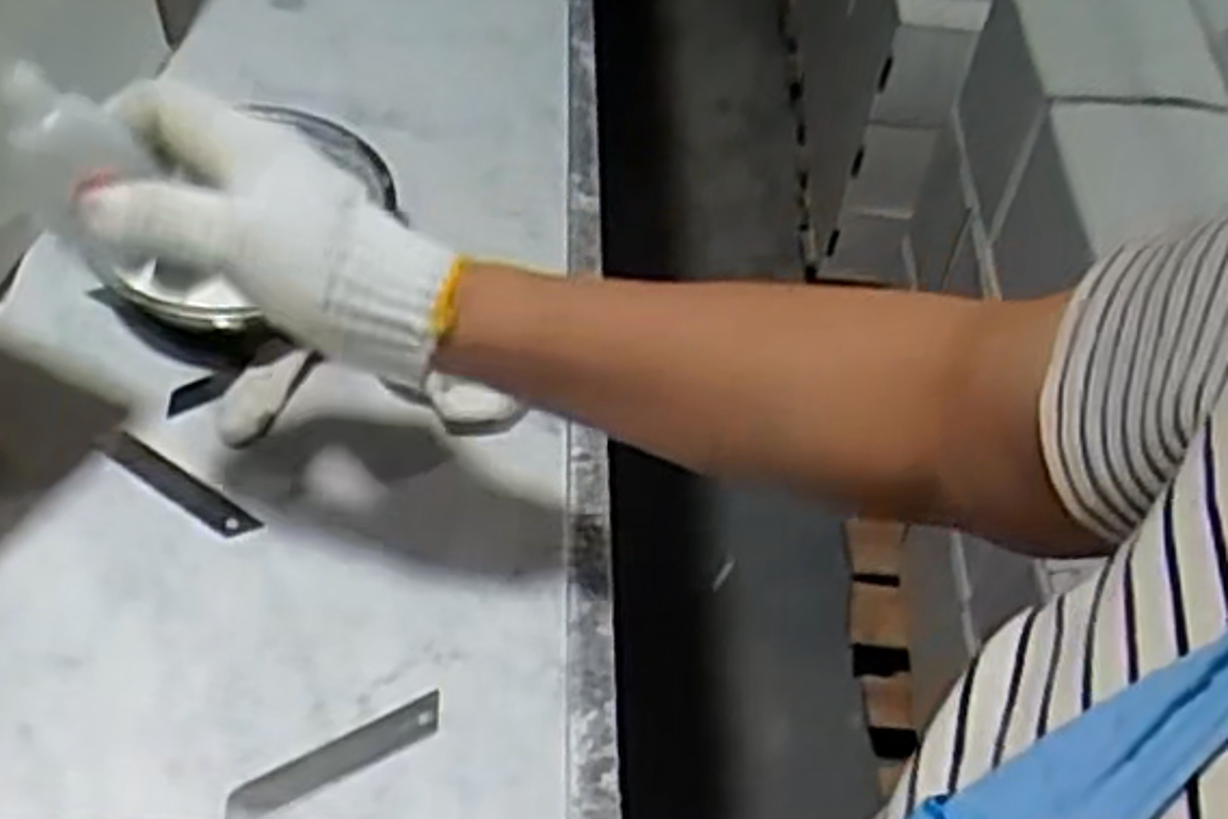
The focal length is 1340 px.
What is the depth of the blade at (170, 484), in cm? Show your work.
Edges: (105, 435), (249, 533)
True span ≈ 8.4 cm
Span in pixels = √((249 - 105)² + (533 - 435)²) = 174 px
Distance = focal length · true span / span in pixels = 1340 · 8.4 / 174 = 64.7 cm
